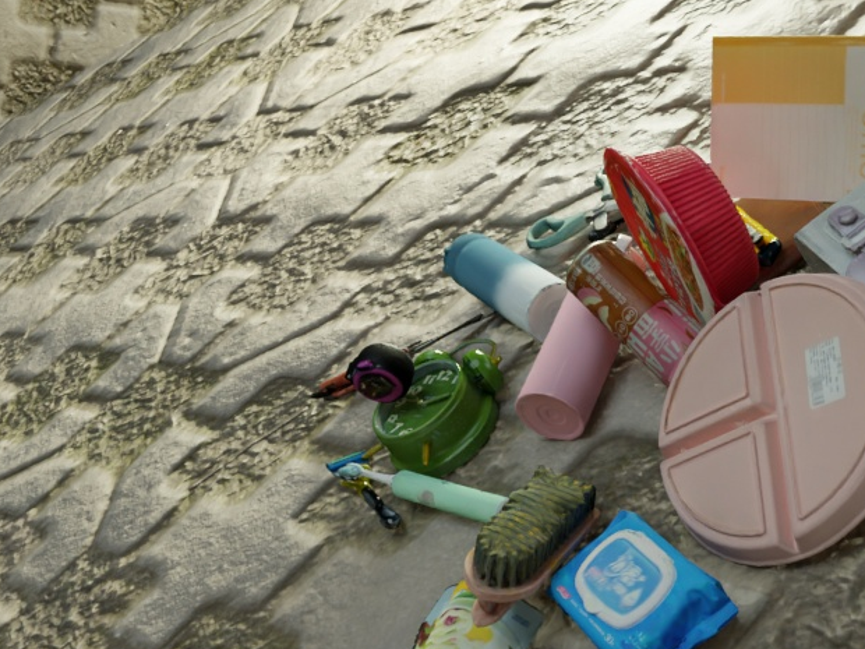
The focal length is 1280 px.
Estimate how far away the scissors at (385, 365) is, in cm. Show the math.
Edges: (310, 397), (488, 315)
Real span across the view ≈ 20.1 cm
Span in pixels = √((488 - 310)² + (397 - 315)²) = 196 px
Distance = focal length × real span / span in pixels = 1280 × 20.1 / 196 = 131.3 cm
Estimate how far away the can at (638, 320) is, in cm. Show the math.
Edges: (579, 253), (681, 358)
Real span across the view ≈ 12.5 cm
Span in pixels = √((681 - 579)² + (358 - 253)²) = 146 px
Distance = focal length × real span / span in pixels = 1280 × 12.5 / 146 = 109.6 cm
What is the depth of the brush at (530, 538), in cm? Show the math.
Edges: (594, 487), (472, 617)
Real span across the view ≈ 13.5 cm
Span in pixels = √((594 - 472)² + (617 - 487)²) = 178 px
Distance = focal length × real span / span in pixels = 1280 × 13.5 / 178 = 97.1 cm
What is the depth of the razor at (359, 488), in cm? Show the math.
Edges: (367, 449), (392, 530)
Real span across the view ≈ 8.0 cm
Span in pixels = √((392 - 367)² + (530 - 449)²) = 85 px
Distance = focal length × real span / span in pixels = 1280 × 8.0 / 85 = 120.5 cm
